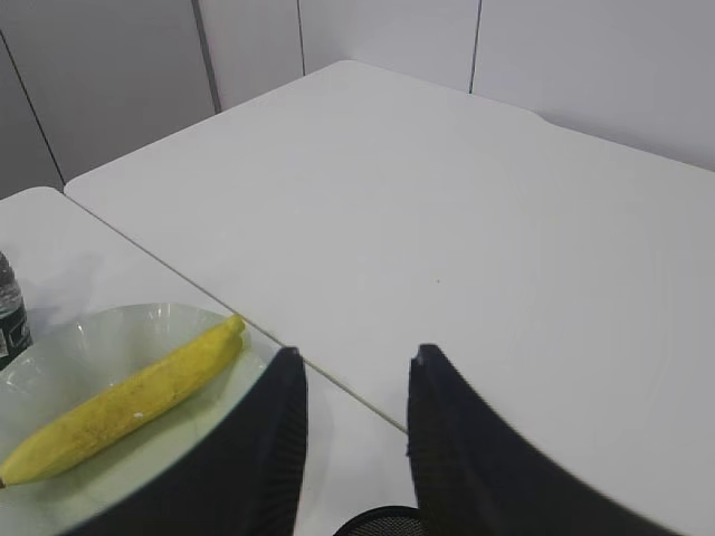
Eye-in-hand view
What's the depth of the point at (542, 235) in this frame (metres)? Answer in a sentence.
The point at (542, 235) lies at roughly 0.637 m from the camera.
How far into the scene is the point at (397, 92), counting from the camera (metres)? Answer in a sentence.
From the lens, the point at (397, 92) is about 0.975 m away.
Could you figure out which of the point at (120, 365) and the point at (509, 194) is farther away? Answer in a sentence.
Of the point at (120, 365) and the point at (509, 194), the one with the larger depth is the point at (509, 194).
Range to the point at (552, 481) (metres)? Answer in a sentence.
As far as I can tell, the point at (552, 481) is 0.070 m from the camera.
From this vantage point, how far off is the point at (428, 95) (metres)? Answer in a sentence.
Seen from the camera, the point at (428, 95) lies at a depth of 0.962 m.
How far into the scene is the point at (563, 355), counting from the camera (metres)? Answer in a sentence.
The depth at the point at (563, 355) is 0.498 m.
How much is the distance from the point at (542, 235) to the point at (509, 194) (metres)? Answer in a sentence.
The actual distance between the point at (542, 235) and the point at (509, 194) is close to 0.089 m.
